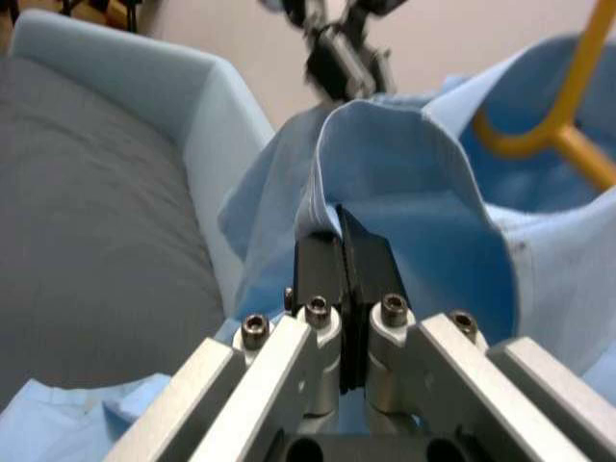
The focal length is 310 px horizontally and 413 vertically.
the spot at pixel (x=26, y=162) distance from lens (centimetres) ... 72.3
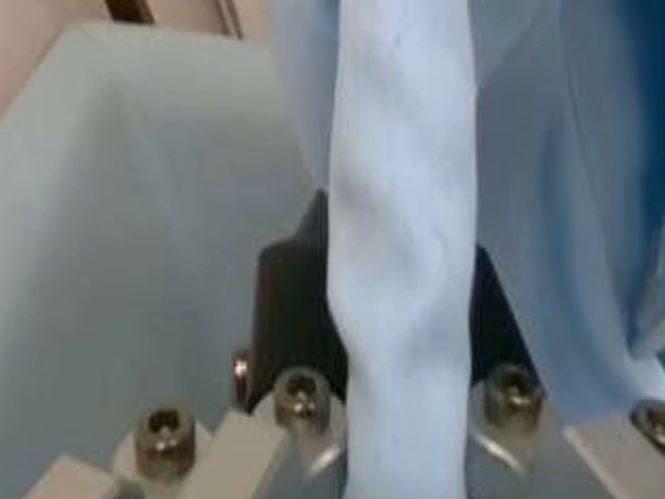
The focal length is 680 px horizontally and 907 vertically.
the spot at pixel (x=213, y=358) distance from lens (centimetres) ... 86.2
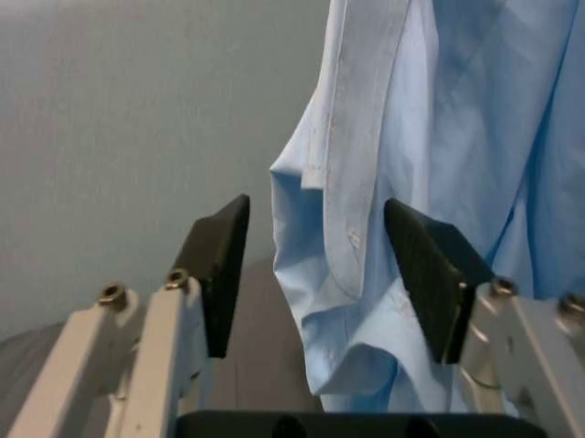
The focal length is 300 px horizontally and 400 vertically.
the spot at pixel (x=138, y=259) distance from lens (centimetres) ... 46.0
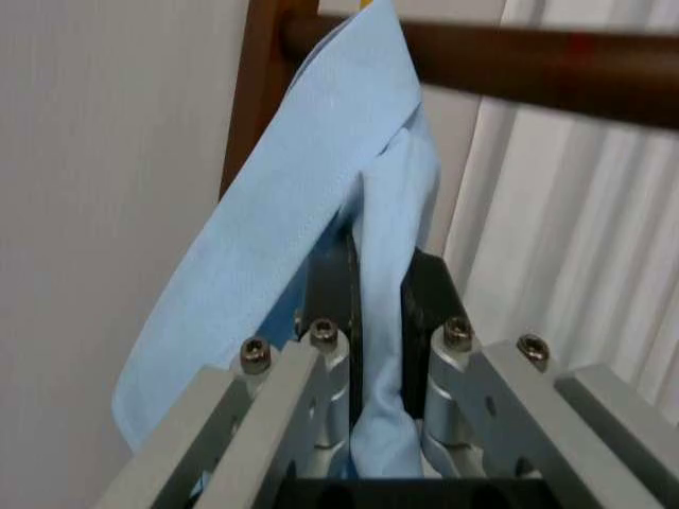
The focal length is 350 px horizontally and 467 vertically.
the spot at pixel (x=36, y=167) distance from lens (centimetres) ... 27.6
